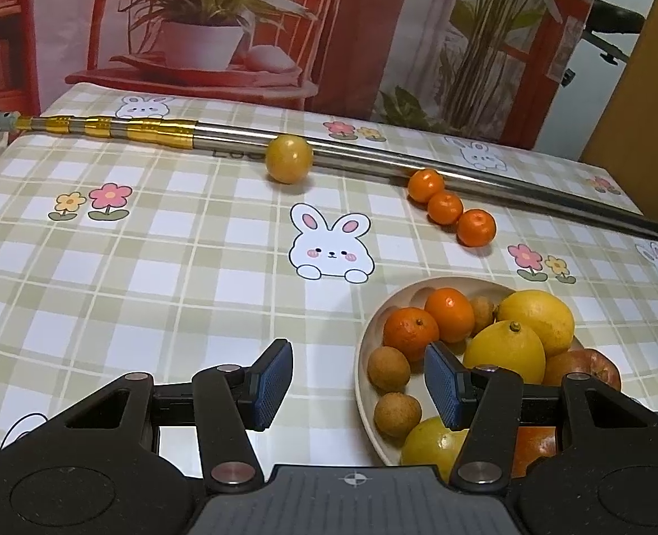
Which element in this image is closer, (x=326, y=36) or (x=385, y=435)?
(x=385, y=435)

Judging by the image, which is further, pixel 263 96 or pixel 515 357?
pixel 263 96

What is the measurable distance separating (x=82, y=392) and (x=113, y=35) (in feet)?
2.071

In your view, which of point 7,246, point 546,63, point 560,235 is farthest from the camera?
point 546,63

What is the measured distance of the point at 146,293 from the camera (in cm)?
27.7

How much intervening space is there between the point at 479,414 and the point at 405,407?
0.151 metres

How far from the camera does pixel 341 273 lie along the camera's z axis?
0.330 m

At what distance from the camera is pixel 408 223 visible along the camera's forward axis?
15.59 inches

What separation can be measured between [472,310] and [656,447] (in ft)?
0.772

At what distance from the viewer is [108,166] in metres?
0.368

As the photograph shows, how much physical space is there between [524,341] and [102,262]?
29.8 cm

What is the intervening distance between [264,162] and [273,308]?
0.627 ft

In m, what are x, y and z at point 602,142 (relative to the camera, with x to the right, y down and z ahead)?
(0.524, -0.238, 0.651)

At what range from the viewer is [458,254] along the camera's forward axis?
1.235ft

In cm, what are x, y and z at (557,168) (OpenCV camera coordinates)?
(37.2, -15.9, 59.3)

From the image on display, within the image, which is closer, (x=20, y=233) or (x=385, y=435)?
(x=385, y=435)

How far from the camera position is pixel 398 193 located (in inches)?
16.96

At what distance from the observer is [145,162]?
384mm

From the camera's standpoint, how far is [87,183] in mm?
344

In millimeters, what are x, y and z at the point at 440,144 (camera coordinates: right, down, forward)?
(155, -172, 551)

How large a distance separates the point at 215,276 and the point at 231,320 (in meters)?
0.042

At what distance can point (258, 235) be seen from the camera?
0.342m

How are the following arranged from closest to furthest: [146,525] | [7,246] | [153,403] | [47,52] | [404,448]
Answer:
1. [146,525]
2. [153,403]
3. [404,448]
4. [7,246]
5. [47,52]
